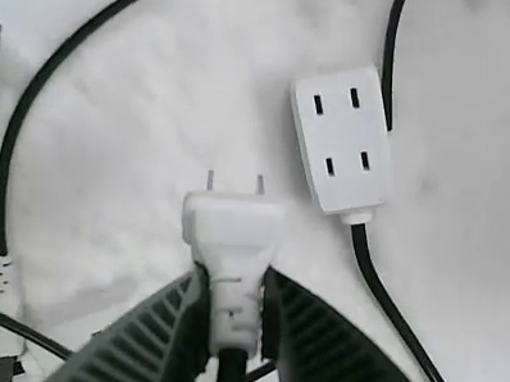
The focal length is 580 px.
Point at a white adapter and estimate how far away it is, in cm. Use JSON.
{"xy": [336, 107], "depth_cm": 20.8}
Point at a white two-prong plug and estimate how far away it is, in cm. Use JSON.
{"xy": [233, 231], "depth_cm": 12.7}
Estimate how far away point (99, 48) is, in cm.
21.3
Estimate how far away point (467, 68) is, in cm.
21.3
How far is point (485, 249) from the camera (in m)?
0.233
